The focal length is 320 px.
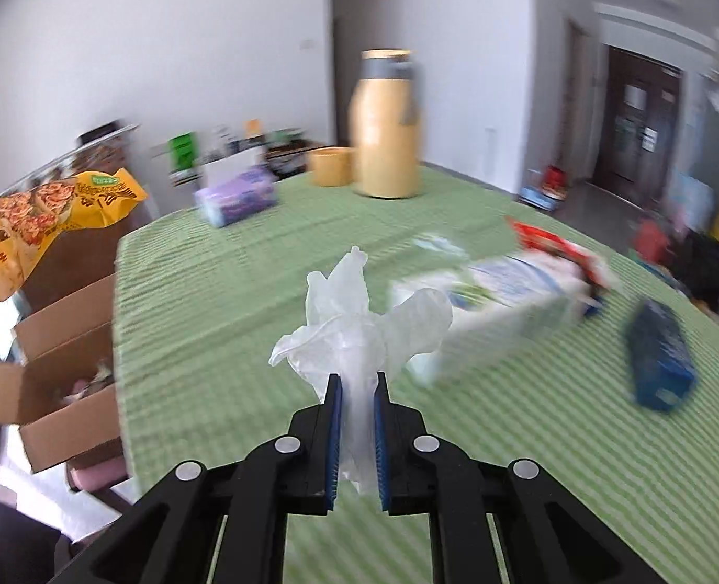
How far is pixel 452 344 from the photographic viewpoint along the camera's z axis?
0.260m

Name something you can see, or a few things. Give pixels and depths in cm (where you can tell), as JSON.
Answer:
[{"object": "green-striped worktop", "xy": [234, 320], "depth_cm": 36.2}, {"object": "white carton", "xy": [506, 294], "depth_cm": 27.7}, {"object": "crumpled clear plastic glove", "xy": [349, 320]}, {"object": "open cardboard box", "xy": [54, 372]}]

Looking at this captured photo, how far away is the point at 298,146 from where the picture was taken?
2242mm

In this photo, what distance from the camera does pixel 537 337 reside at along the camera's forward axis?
31.9cm

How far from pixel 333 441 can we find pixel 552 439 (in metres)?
0.246

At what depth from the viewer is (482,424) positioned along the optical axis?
0.819 feet

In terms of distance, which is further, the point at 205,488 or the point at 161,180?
the point at 161,180

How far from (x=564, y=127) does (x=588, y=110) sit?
2.824ft

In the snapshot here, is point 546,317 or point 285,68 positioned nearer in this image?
point 546,317

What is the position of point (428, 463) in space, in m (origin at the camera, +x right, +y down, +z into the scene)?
(0.018, 0.043, 0.072)

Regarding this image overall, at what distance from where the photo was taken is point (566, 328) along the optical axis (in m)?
0.337

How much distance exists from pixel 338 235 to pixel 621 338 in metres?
0.456

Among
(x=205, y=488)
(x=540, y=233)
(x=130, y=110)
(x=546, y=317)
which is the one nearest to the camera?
(x=205, y=488)

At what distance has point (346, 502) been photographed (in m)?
0.201

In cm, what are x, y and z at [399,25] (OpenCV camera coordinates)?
(44.6, -298.6, 267.4)

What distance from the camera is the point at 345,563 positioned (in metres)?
0.162

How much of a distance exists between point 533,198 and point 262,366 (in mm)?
2923

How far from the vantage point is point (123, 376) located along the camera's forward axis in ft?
0.936
